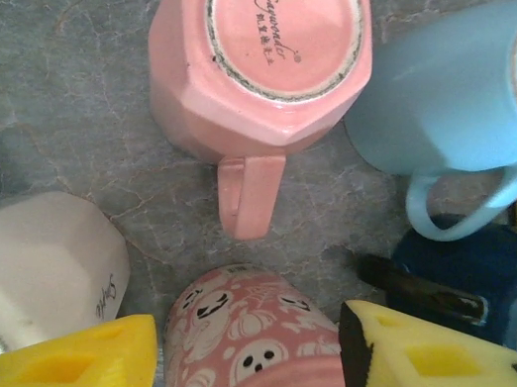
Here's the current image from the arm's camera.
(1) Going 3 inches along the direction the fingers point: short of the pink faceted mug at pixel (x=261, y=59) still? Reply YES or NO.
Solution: NO
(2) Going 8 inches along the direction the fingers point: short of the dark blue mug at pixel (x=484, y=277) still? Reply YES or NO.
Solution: NO
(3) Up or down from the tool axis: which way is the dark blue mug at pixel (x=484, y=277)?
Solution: Down
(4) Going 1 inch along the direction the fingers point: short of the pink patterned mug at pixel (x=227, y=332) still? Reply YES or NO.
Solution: YES
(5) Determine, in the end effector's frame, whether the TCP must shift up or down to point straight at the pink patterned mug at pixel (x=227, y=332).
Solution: Down
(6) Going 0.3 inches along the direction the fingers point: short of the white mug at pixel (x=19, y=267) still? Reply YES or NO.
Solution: YES
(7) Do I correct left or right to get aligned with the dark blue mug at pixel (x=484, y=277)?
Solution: Right
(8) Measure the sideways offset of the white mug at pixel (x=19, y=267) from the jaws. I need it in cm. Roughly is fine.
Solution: Left 6 centimeters
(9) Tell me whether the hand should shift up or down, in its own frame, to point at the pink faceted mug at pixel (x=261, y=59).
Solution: Up
